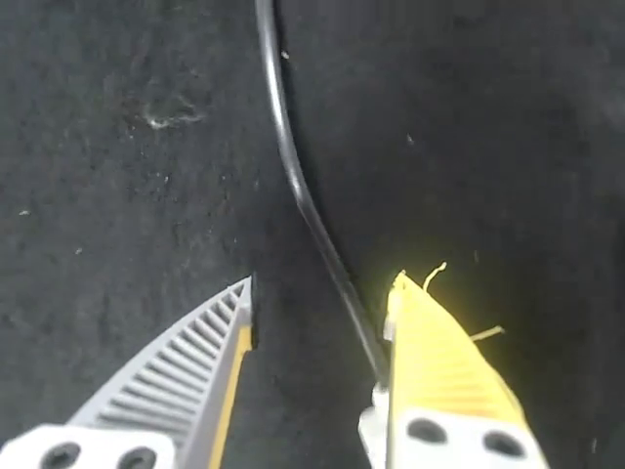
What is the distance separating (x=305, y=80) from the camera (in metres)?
0.132

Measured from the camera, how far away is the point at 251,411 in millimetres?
141

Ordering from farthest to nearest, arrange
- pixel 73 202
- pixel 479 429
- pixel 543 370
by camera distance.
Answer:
pixel 543 370, pixel 73 202, pixel 479 429

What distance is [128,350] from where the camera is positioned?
5.29 inches

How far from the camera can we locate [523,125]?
139mm

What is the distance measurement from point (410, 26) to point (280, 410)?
0.125 meters

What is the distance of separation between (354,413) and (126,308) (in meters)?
0.079

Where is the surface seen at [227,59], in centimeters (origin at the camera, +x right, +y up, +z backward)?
(-2.1, 4.9, -12.9)

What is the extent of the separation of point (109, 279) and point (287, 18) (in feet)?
0.303

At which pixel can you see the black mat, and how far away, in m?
(117, 195), 0.129 m

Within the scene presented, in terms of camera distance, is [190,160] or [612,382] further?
[612,382]

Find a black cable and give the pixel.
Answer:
[290,176]

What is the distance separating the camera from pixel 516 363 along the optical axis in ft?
0.484

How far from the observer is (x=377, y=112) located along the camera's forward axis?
5.30 inches

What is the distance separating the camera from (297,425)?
0.469 feet

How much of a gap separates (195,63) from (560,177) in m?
0.118

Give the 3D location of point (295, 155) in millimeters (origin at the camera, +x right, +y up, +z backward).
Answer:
(-2, 22, -133)

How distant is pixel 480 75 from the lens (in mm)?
137
